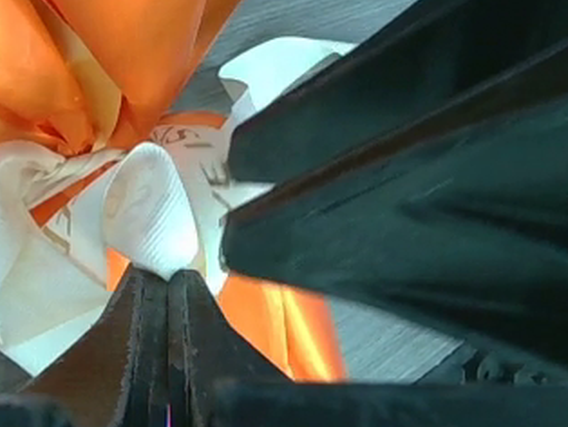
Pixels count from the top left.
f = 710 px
Tell me the distance from the viewpoint to point 453,160. Answer in millimeters. Digits only.
124
which is deeper point 17,18 or point 51,183
point 51,183
closest to cam between point 255,60 and point 402,303?
point 402,303
does point 454,84 sit further than 100 mm away from the lens
(Y/N)
Y
